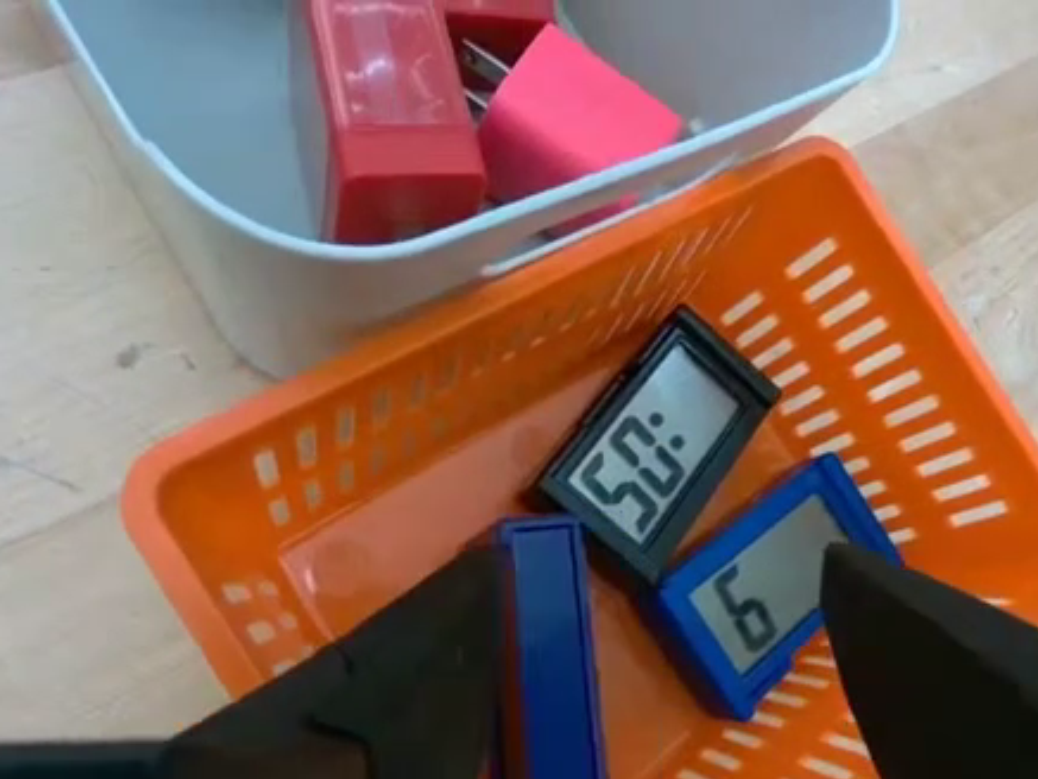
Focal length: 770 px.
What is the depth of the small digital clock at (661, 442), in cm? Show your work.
Real span ~ 3.5 cm
Edge pixels: (601, 398), (715, 483)
Span in pixels = sqrt((715 - 601)**2 + (483 - 398)**2) = 142 px
Distance from the camera = focal length * real span / span in pixels = 770 * 3.5 / 142 = 19.0 cm
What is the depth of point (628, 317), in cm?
18.6
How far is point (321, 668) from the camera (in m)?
0.070
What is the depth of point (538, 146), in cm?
17.4
